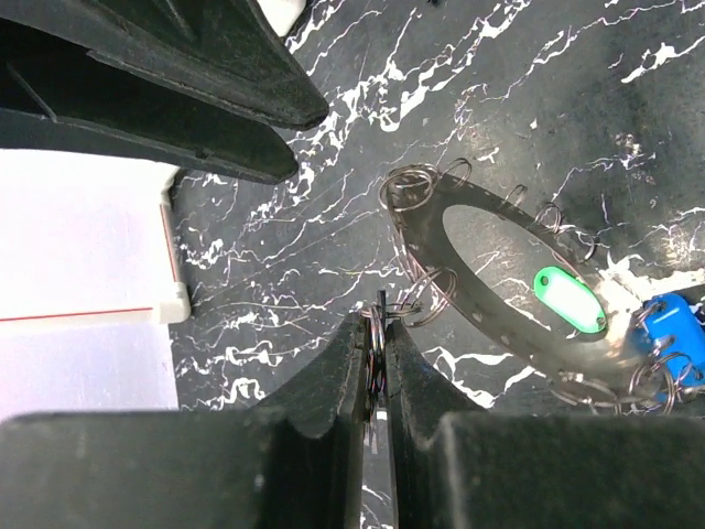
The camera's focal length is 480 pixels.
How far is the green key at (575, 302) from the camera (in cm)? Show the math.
Actual size ≈ 4.8 cm
Opposite edges: (539, 273), (605, 326)
Size in pixels = √((605 − 539)² + (326 − 273)²) = 85 px
Depth = focal length × actual size ÷ size in pixels = 480 × 4.8 ÷ 85 = 27.1 cm
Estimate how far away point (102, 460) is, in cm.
3.2
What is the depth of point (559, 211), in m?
0.28
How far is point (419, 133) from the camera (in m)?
0.35
